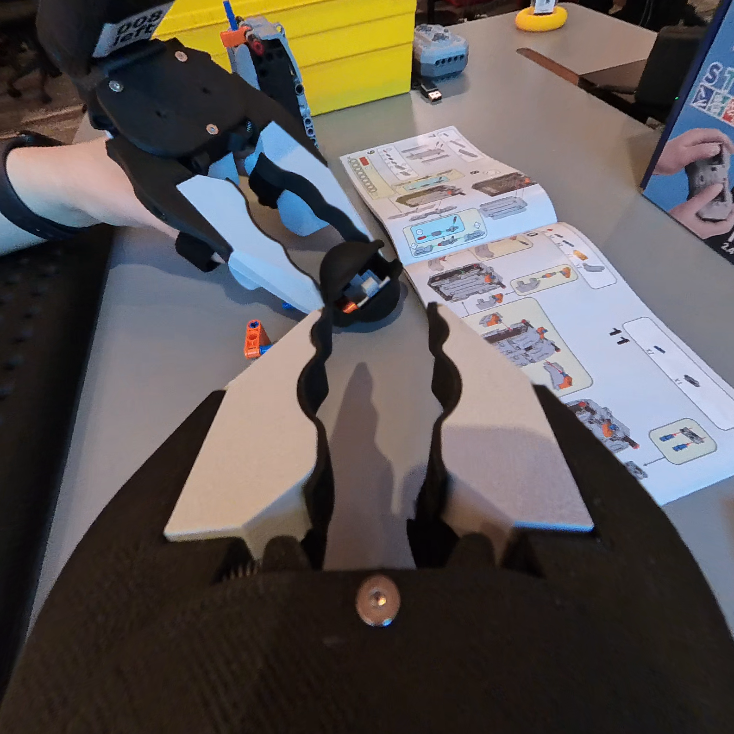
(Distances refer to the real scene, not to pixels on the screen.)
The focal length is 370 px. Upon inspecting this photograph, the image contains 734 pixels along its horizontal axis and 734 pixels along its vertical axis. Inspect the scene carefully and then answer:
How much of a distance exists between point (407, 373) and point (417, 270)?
7.9 centimetres

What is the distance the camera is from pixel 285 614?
0.170ft

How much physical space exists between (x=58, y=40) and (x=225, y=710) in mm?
250

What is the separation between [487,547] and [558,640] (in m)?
0.01

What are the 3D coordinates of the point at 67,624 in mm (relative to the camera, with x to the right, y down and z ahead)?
(-41, 35, 56)

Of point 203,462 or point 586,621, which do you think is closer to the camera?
point 586,621

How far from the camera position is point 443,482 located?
0.237 ft

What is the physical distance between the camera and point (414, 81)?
0.43m

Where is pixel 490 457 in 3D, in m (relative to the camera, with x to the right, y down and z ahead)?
(0.025, 0.018, 0.075)

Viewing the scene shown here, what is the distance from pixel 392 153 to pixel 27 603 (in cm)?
39.5

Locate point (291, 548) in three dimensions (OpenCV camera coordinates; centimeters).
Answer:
(-1.2, 2.9, 6.2)

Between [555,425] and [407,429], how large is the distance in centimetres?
11.9

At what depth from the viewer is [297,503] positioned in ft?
0.23

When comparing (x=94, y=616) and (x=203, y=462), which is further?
(x=203, y=462)

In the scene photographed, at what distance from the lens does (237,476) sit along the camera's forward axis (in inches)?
2.93

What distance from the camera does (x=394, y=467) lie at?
18.7cm

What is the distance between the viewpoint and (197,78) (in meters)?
0.19

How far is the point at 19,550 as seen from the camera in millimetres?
181

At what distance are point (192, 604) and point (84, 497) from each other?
19.3 cm

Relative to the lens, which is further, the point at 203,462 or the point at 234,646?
the point at 203,462

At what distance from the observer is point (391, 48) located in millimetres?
380
